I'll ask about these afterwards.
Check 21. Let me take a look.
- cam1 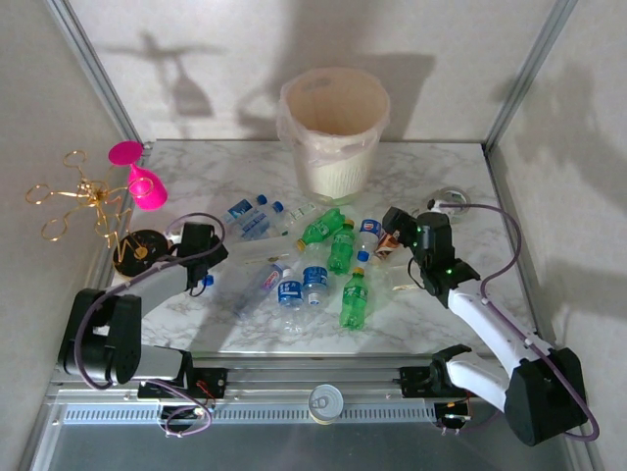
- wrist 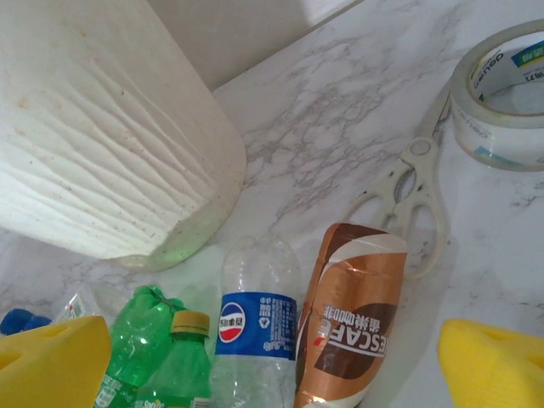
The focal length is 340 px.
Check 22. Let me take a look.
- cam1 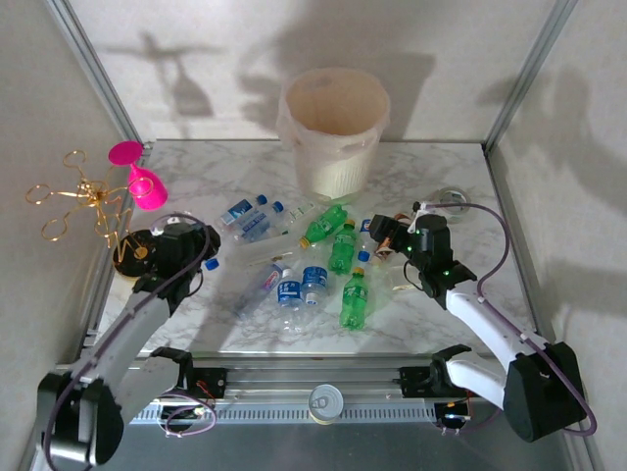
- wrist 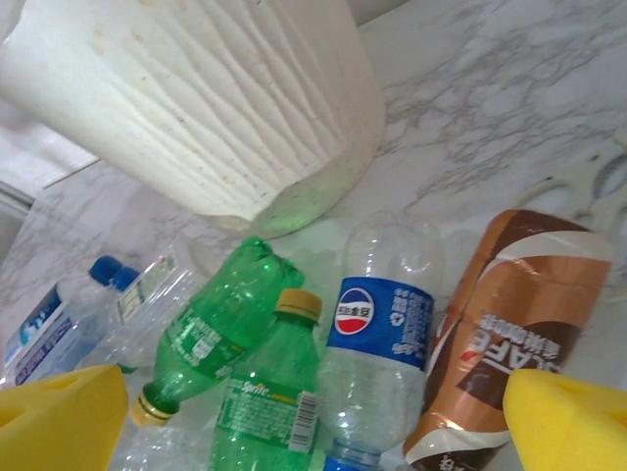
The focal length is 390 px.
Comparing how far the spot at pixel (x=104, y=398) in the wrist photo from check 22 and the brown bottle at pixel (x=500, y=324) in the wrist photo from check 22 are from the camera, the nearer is the spot at pixel (x=104, y=398) in the wrist photo from check 22.
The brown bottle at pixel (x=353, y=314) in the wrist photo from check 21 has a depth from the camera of 7.7 inches.
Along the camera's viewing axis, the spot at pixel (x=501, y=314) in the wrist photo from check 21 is 8.1 inches out.
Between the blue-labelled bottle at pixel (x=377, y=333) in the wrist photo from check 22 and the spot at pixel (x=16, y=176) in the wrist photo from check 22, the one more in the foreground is the blue-labelled bottle at pixel (x=377, y=333) in the wrist photo from check 22.
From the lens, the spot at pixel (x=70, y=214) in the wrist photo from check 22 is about 24.5 inches away.
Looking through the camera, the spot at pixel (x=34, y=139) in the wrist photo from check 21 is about 8.1 inches away.
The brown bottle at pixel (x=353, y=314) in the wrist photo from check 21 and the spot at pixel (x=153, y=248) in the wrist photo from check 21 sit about 8.1 inches from each other.
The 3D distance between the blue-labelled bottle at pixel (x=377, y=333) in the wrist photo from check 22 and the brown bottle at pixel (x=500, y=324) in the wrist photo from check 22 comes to 2.4 inches.
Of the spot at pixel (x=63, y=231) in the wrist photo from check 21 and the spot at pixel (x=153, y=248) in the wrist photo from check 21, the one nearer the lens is the spot at pixel (x=63, y=231) in the wrist photo from check 21.
